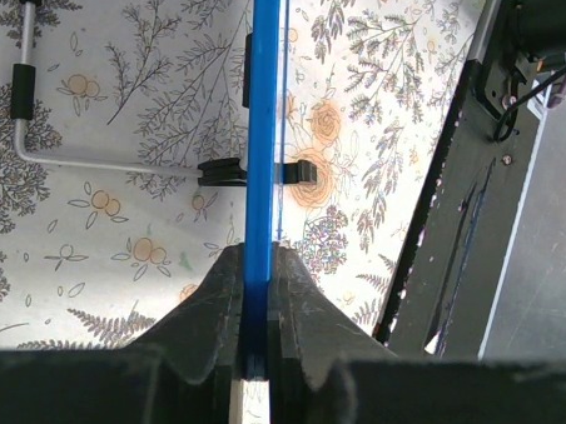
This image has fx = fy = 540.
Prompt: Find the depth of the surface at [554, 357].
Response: 578 mm.

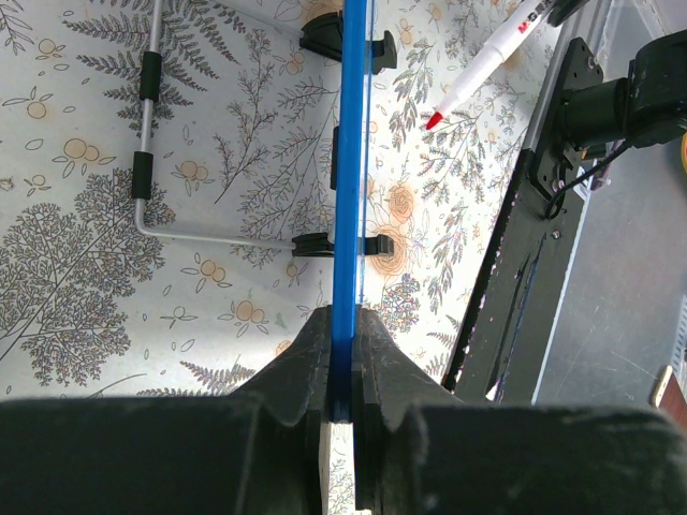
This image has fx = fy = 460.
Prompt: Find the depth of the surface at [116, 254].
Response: 259 mm.

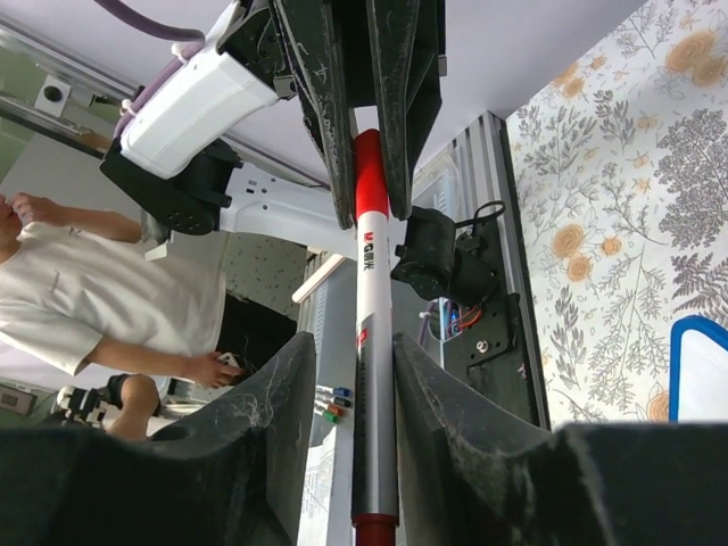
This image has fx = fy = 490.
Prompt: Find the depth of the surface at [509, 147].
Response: 713 mm.

